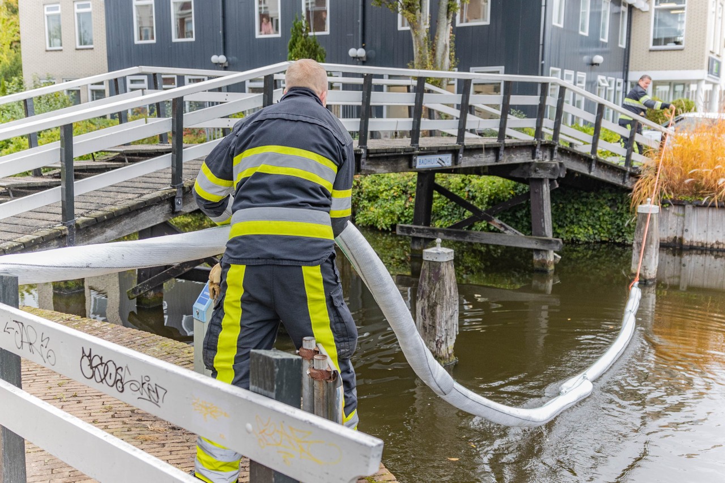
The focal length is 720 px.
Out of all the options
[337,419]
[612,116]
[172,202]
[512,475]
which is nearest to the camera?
[337,419]

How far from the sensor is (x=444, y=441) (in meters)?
5.36

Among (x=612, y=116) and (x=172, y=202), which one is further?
(x=612, y=116)

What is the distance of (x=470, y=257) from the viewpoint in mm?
13656

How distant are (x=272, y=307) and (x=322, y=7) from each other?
814 inches

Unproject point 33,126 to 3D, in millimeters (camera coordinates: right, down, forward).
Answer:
(-2340, -818, 5109)

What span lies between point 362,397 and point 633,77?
22.5m

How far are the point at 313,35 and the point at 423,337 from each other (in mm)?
14940

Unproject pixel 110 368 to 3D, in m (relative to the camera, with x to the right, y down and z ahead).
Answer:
(-0.73, 0.37, 2.08)

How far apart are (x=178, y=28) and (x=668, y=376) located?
2164 centimetres

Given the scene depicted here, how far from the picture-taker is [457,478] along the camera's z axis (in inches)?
188

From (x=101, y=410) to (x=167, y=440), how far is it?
67 cm

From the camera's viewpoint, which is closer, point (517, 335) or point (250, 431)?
point (250, 431)

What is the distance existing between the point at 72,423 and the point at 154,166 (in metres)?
4.69

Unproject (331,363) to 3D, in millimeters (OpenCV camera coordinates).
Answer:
(-108, 429, 2518)

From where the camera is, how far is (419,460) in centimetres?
504

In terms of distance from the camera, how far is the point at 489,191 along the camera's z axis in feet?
50.1

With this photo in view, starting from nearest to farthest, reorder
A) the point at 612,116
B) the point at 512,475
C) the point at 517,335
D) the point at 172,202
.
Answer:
the point at 512,475, the point at 172,202, the point at 517,335, the point at 612,116

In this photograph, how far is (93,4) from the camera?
2712 centimetres

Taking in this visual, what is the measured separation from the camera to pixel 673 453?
16.9 feet

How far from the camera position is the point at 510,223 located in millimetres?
15469

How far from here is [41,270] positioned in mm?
2549

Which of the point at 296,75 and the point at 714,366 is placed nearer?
the point at 296,75
